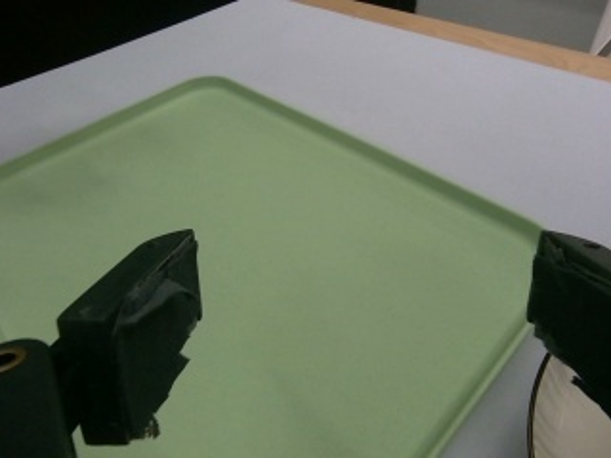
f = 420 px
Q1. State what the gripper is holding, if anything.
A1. The gripper is not holding anything.

Q2. Now determine: pixel 98,353 or pixel 12,313, which is farther from the camera?
A2. pixel 12,313

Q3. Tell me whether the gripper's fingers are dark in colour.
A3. Yes, the gripper's fingers are dark.

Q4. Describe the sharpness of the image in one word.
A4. Soft

Q5. Between pixel 294,184 and pixel 104,342, how far is it? I need it in mm. Digits only.
A5. 250

Q6. distance from pixel 98,353 to the tray located at 239,237? I need it in mm. Digits only.
A6. 213

Q7. Which is farther away in this picture, the tray located at 239,237 or pixel 104,342?
A7. tray located at 239,237

